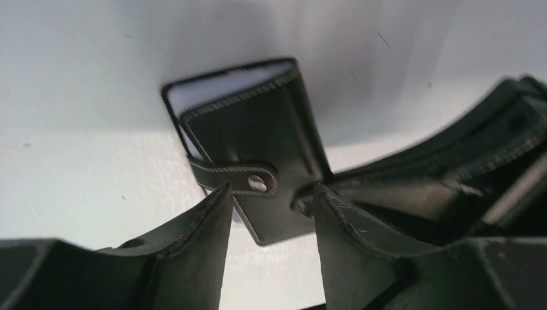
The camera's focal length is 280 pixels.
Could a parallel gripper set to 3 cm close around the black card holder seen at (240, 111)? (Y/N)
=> N
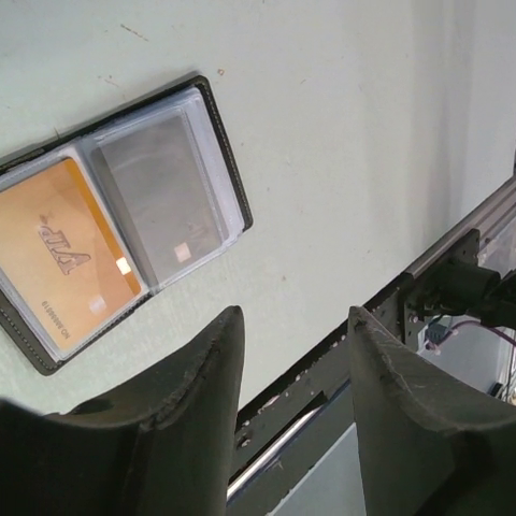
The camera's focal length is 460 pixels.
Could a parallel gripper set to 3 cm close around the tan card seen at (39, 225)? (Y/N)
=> N
